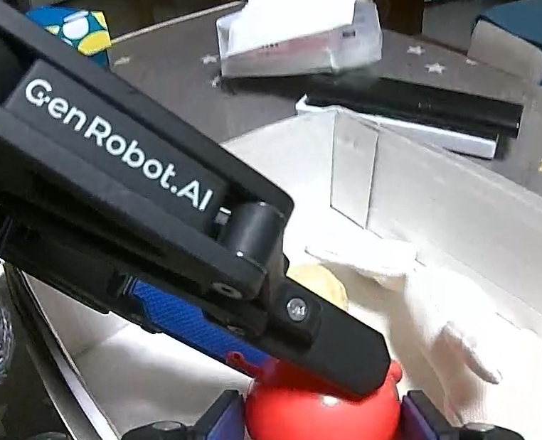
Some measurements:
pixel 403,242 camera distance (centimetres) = 28.1
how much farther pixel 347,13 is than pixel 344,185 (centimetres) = 7.3
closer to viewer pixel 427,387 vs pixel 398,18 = pixel 427,387
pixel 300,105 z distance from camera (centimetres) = 41.4
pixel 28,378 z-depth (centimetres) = 24.0
